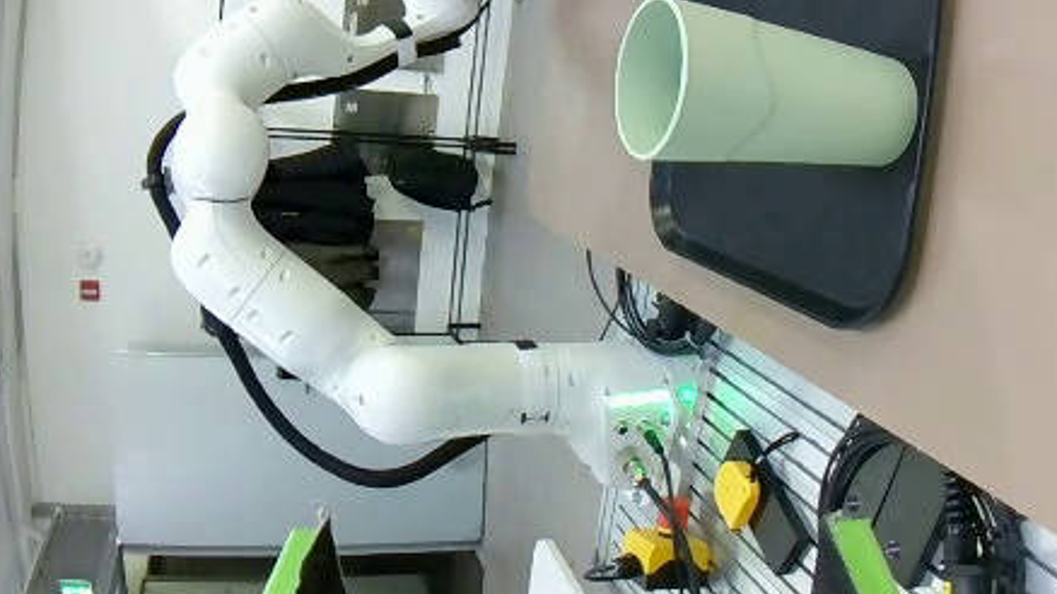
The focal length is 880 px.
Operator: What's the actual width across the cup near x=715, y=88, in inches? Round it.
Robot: 3 inches.
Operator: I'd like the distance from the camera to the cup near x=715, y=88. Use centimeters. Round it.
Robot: 42 centimeters.
